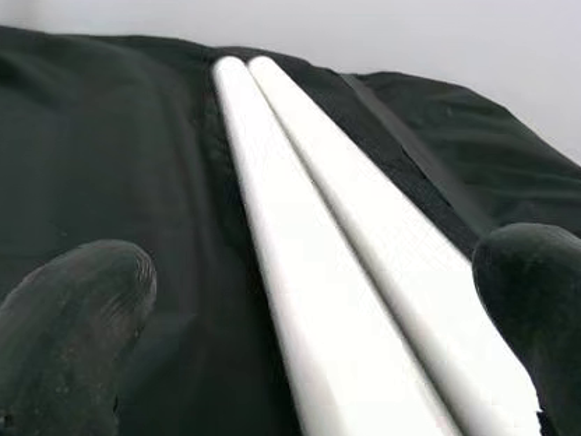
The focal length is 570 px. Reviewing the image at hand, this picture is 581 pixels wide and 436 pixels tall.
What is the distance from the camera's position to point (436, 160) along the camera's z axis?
354 millimetres

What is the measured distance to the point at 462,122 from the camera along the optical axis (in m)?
0.417

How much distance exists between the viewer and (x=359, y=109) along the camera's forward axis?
1.354 feet

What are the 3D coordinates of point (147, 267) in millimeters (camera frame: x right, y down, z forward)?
(-24, 8, 95)

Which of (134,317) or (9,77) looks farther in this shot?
(9,77)

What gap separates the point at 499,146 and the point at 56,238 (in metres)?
0.278

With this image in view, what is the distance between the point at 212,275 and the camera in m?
0.216

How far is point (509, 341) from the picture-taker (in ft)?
0.313

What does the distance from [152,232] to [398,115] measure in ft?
0.797

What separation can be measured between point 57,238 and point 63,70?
0.655ft

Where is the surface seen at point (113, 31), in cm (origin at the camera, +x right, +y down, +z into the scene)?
(-13.9, -14.6, 43.3)

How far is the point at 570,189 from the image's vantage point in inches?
12.91

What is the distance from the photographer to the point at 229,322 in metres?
0.196

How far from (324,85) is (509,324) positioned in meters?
0.371

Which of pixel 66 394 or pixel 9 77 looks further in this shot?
pixel 9 77

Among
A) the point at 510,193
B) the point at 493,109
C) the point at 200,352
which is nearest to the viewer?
the point at 200,352

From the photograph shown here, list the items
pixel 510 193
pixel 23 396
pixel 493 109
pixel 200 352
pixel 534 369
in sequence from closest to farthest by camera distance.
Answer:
pixel 23 396, pixel 534 369, pixel 200 352, pixel 510 193, pixel 493 109

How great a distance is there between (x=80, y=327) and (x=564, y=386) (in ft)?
0.210

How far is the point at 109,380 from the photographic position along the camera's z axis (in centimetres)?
7.6

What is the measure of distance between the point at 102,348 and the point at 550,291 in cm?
6.3

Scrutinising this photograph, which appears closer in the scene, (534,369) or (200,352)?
(534,369)

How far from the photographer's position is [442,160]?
0.357m

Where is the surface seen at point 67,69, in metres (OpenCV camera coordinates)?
(-0.156, -0.104, 0.387)
